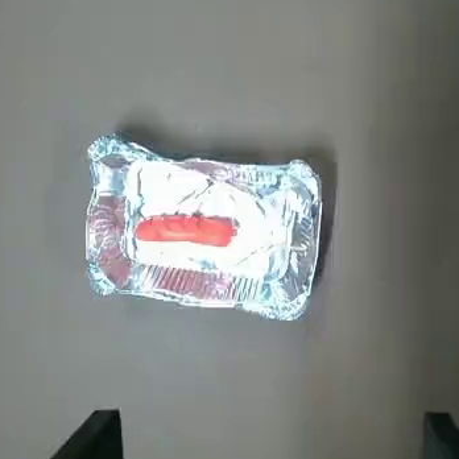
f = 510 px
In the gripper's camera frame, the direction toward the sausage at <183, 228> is up.
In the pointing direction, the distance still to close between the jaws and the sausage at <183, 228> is 37 centimetres.
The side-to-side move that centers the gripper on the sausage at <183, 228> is 12 centimetres left.
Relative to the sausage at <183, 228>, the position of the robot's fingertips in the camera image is lower.
